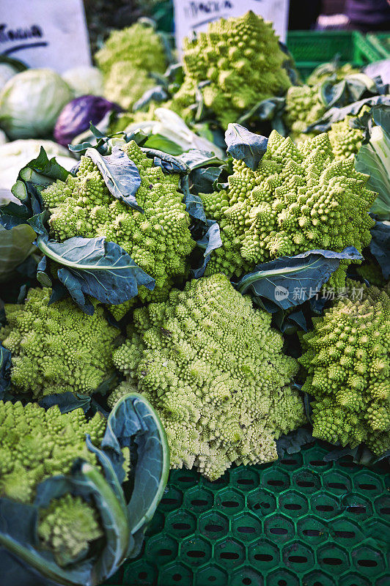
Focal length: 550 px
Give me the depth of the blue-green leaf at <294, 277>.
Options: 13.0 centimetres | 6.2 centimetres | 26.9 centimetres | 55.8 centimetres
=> 55.8 centimetres
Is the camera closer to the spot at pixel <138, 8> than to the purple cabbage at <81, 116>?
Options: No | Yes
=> No
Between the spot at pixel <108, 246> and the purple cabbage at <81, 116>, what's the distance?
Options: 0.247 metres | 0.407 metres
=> 0.407 metres
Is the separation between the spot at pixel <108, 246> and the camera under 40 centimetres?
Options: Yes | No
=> No
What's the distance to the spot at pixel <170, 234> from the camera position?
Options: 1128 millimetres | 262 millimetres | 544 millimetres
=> 544 millimetres
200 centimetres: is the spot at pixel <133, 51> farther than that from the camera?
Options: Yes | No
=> No
